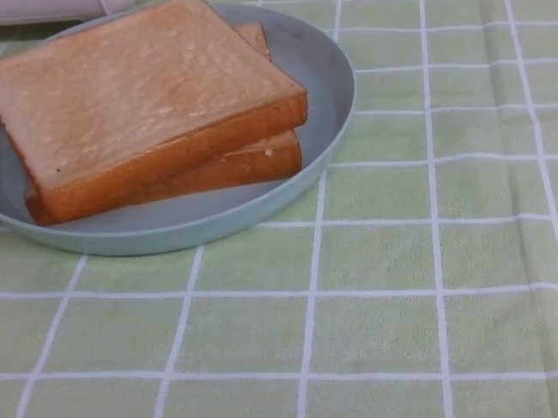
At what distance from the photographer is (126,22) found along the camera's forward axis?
0.40 meters

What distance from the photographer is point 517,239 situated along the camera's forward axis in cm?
30.2

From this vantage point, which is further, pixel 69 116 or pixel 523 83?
pixel 523 83

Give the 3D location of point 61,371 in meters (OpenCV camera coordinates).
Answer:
(-0.078, 0.058, 0.281)

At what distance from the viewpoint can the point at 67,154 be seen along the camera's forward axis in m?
0.32

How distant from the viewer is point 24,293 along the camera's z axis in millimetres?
313

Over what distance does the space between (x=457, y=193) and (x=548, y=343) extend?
3.31 inches

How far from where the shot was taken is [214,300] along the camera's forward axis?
29.7 centimetres

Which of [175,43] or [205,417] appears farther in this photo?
[175,43]

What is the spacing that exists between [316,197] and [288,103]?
42mm

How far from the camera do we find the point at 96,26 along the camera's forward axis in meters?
0.39

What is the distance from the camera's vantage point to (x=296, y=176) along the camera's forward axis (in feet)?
1.03

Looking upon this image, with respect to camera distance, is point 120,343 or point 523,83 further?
point 523,83

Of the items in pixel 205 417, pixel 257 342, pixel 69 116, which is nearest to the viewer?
pixel 205 417

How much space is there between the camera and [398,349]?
269 mm

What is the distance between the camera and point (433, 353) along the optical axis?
0.27 m

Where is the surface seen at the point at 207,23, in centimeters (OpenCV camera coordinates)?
(-3.4, -9.0, 38.7)

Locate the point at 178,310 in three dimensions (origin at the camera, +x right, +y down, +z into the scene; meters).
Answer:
(-0.038, 0.038, 0.296)

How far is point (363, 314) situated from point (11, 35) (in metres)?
0.30

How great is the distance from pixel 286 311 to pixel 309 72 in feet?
0.50

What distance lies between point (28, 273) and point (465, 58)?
0.24 meters

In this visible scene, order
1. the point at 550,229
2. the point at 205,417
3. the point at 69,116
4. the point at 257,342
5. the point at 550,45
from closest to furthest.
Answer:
the point at 205,417, the point at 257,342, the point at 550,229, the point at 69,116, the point at 550,45

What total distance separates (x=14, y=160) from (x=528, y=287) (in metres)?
0.24
